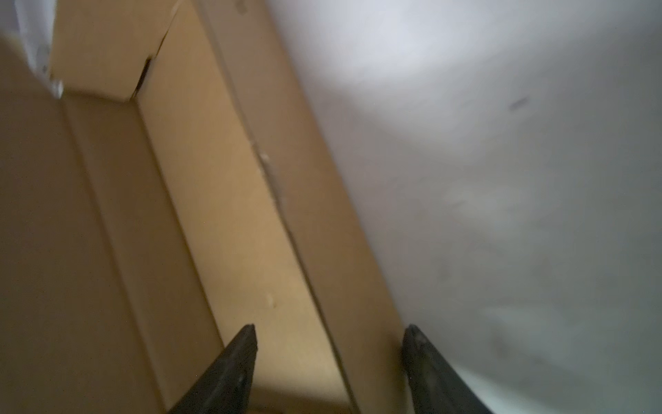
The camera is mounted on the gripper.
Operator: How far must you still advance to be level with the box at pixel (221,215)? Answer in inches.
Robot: around 2 in
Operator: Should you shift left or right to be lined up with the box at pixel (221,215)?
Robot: left
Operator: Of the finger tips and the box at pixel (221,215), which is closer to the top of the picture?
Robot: the box at pixel (221,215)
